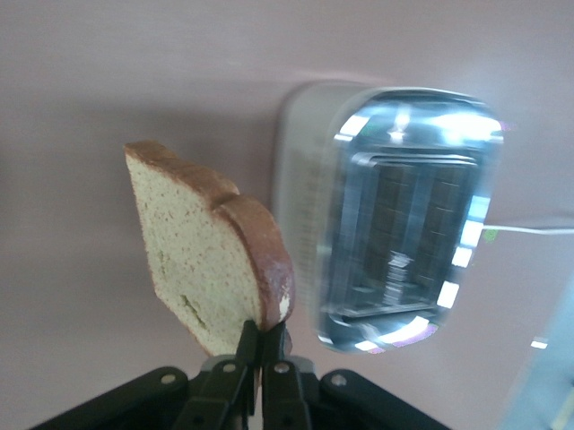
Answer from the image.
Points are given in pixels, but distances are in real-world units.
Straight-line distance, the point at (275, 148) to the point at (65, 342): 373 millimeters.
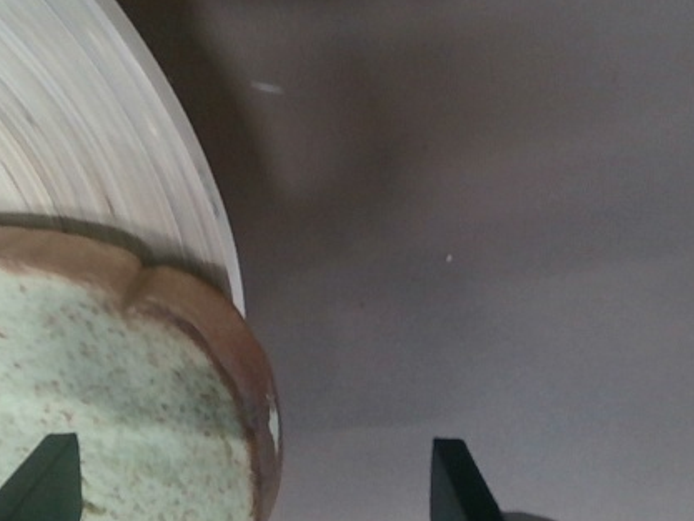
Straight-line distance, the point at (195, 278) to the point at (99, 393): 41 millimeters.
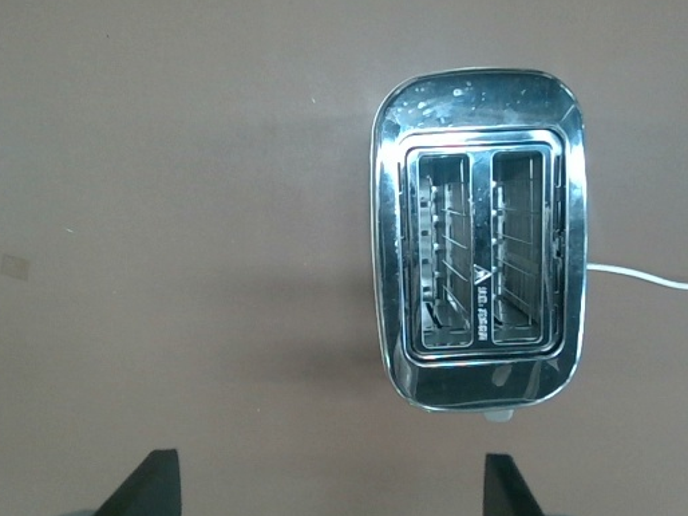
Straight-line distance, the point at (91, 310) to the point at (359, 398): 309 millimeters.
